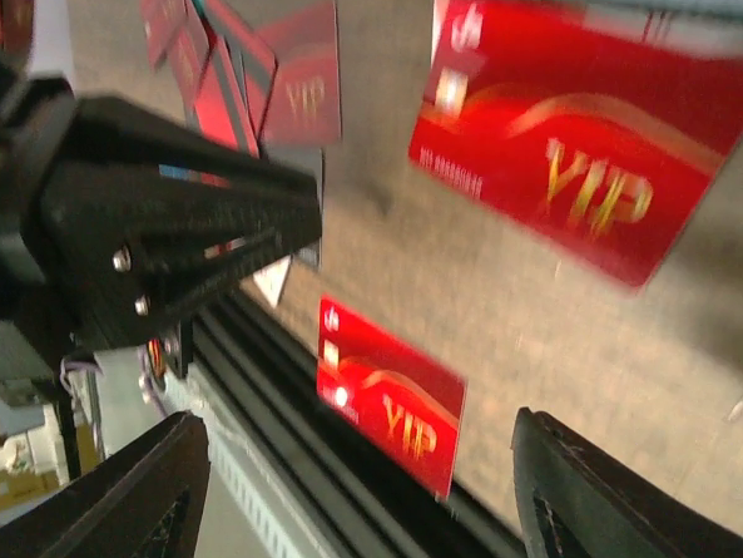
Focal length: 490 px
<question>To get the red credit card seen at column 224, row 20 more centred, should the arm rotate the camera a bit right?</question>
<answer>no</answer>
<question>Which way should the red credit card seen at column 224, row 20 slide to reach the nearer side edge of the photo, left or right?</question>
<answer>left</answer>
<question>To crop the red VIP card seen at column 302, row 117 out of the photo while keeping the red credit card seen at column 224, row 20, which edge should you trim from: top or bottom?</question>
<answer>bottom</answer>
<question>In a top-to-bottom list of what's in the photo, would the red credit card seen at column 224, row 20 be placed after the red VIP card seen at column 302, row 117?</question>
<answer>no</answer>
